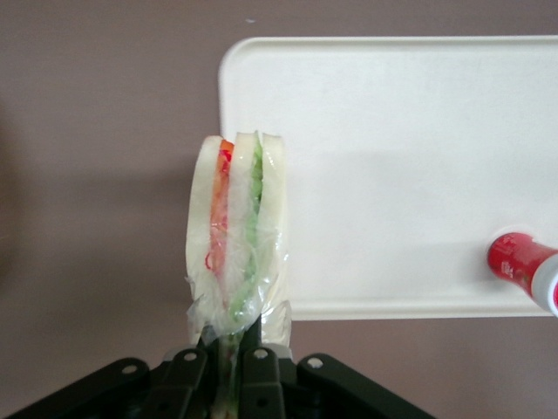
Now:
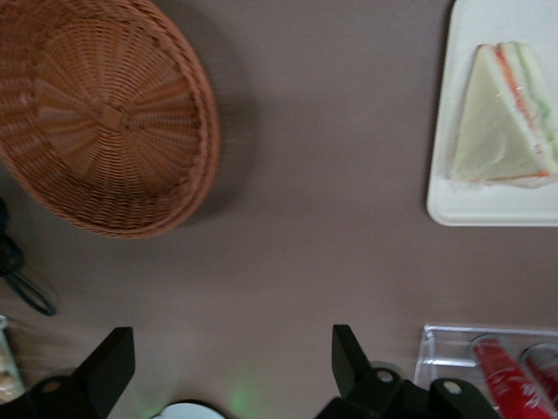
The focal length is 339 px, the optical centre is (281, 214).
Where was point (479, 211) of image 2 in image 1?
[294, 303]
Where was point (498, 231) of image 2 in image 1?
[320, 327]
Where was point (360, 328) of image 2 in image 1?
out of view
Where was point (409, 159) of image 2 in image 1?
hidden
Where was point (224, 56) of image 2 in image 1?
out of view
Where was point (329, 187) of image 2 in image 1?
[115, 274]
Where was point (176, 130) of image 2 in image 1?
out of view
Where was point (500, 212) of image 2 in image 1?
[317, 304]
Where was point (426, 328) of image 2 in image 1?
out of view
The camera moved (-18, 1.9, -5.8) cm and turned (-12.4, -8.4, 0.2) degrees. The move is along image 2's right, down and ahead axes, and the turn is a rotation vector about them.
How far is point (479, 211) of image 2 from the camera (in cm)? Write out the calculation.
In image 1: (294, 303)
Lens distortion: small
Without the rotation = (294, 303) rotated by (12.4, 8.4, -0.2) degrees = (344, 228)
Parallax in x = 344 - 479 = -135 px
Pixels from centre = 344 - 281 = 63 px
Depth = (focal length * move right - pixels from centre * move ahead) / parallax = (339 * (-18) - 63 * (-5.8)) / (-135) = (-6102 - (-365.4)) / (-135) = -5736.6 / (-135) = 42.5 cm
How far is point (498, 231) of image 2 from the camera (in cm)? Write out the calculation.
In image 1: (320, 327)
Lens distortion: small
Without the rotation = (320, 327) rotated by (12.4, 8.4, -0.2) degrees = (369, 251)
Parallax in x = 369 - 498 = -129 px
Pixels from centre = 369 - 281 = 88 px
Depth = (focal length * move right - pixels from centre * move ahead) / parallax = (339 * (-18) - 88 * (-5.8)) / (-129) = (-6102 - (-510.4)) / (-129) = -5591.6 / (-129) = 43.3 cm
